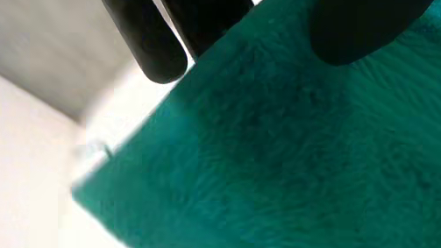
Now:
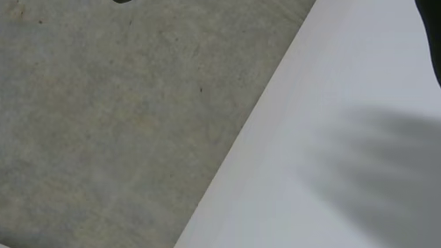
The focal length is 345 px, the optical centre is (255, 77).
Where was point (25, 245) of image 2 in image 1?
out of view
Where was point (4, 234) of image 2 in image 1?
out of view
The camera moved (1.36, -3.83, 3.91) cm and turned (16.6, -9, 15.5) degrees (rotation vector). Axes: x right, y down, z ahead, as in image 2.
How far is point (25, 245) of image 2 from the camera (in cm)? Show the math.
Match in image 1: out of view, so can't triangulate
Depth: about 53.8 cm
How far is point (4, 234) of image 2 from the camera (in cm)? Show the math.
Match in image 1: out of view, so can't triangulate
Depth: about 53.0 cm
